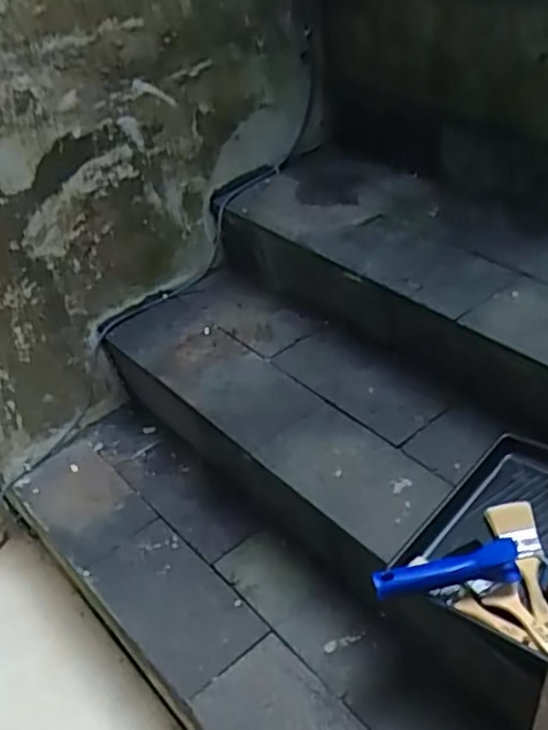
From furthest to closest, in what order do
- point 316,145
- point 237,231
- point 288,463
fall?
point 316,145 > point 237,231 > point 288,463

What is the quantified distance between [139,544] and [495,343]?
2.089 feet

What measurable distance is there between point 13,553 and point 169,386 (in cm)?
52.1

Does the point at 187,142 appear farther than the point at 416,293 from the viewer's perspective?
Yes

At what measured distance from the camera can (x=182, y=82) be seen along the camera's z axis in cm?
121.0

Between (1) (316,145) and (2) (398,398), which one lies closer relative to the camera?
(2) (398,398)

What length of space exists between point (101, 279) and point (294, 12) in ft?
1.870

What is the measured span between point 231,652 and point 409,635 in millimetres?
252

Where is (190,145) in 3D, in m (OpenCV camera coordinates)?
(-0.141, -0.376, 1.283)

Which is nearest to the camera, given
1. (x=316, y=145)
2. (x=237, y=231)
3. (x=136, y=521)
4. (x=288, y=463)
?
(x=288, y=463)

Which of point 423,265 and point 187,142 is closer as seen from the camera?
point 423,265

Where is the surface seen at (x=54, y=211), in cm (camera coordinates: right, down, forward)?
(-33.5, -23.3, 115.9)

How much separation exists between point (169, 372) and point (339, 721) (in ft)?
2.035

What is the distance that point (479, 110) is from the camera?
1158mm

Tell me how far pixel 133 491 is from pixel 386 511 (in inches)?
20.04

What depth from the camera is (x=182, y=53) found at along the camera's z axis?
3.847 feet

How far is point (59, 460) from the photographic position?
1334 millimetres

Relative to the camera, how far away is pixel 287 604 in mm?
1003

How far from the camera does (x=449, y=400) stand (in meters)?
1.038

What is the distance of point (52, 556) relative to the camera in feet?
4.555

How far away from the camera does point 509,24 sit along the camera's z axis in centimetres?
104.7

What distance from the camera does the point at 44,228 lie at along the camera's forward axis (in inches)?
46.01

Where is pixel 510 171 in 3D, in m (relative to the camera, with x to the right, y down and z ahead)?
(0.388, -0.315, 1.160)
